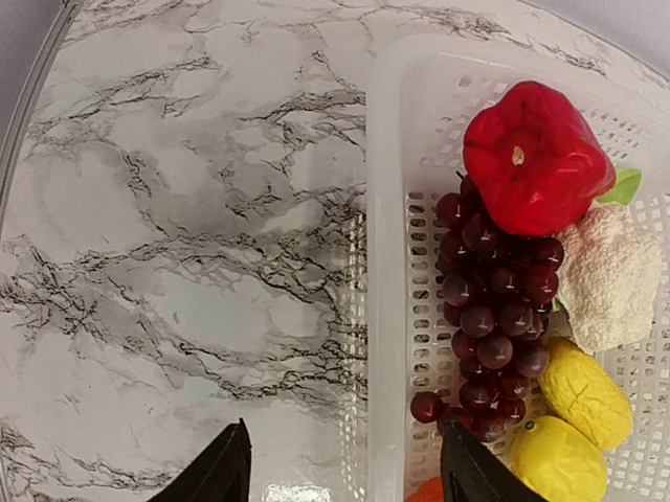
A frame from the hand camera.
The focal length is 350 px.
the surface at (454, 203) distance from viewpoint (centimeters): 18.7
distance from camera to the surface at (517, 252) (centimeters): 17.8
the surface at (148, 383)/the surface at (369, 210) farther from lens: surface at (148, 383)
